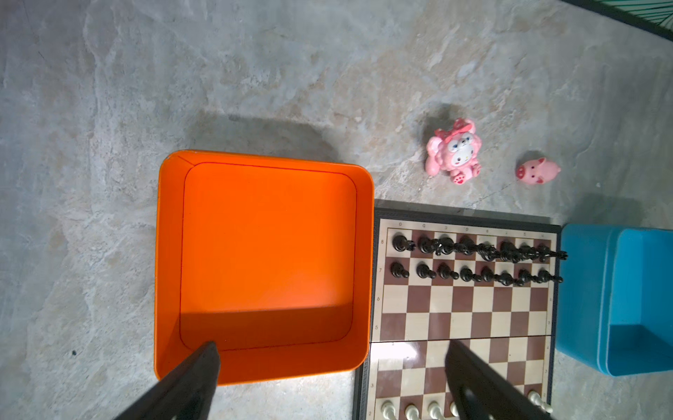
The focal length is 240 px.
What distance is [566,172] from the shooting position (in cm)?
36.4

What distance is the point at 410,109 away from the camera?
0.991ft

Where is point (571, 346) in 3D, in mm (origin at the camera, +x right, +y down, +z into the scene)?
(326, 178, 330)

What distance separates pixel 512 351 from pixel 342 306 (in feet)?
0.801

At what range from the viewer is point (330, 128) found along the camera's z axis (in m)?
0.276

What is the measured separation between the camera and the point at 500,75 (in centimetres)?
33.6

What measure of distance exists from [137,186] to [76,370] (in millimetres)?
171

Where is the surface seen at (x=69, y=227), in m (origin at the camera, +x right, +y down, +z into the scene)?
(-0.248, 0.015, 0.213)

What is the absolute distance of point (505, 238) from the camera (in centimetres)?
31.6

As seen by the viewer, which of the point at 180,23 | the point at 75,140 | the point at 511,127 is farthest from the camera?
the point at 511,127

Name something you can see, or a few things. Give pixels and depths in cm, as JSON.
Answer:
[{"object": "board", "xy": [463, 309], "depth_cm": 29.8}]

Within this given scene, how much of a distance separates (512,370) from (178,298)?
16.50 inches

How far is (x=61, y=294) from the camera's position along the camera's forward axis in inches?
8.31

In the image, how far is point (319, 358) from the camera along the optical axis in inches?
9.18

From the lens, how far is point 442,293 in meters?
0.291

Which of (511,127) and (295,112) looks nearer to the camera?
(295,112)

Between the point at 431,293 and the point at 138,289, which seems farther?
the point at 431,293

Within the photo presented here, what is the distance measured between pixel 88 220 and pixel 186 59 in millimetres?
174
